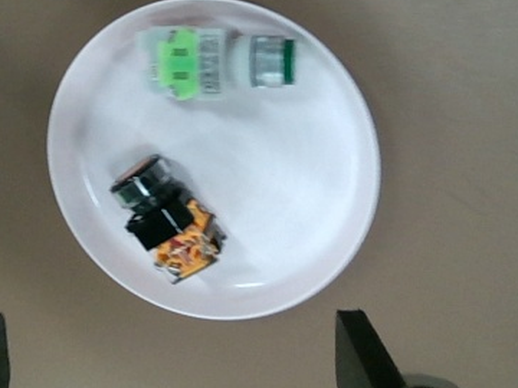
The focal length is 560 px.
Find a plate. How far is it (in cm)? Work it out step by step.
Location: (282, 160)
Endpoints: (93, 38), (334, 278)
Apparent size = √((334 - 93)² + (278 - 38)²) = 340 px
Actual size ≈ 18.4 cm
Depth = focal length · actual size / apparent size = 560 · 18.4 / 340 = 30.3 cm
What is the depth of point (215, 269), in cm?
32.7
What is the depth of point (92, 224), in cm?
33.6
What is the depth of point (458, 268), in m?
0.301
